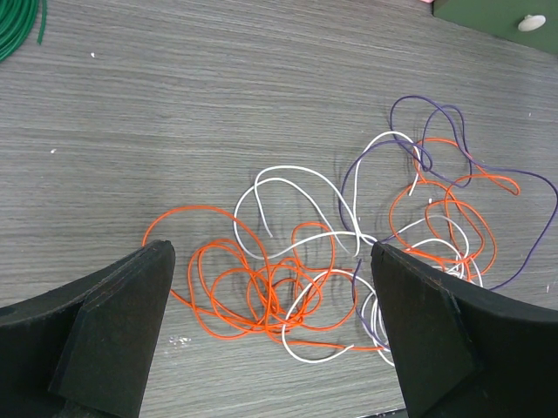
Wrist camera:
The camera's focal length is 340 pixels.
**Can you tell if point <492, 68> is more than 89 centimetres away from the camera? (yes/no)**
No

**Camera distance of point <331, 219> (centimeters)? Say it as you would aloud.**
Twenty-nine centimetres

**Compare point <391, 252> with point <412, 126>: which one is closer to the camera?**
Point <391, 252>

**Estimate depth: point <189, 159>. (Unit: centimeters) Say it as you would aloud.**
Twenty-five centimetres

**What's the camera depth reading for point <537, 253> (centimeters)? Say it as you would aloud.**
Thirty-seven centimetres

